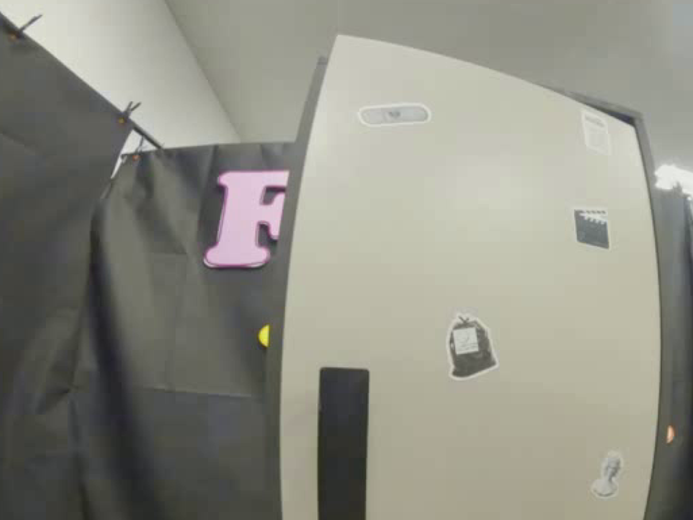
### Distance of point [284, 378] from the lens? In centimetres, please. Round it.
38

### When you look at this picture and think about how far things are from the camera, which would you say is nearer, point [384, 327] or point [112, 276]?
point [384, 327]

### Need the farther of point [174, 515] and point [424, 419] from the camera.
point [174, 515]

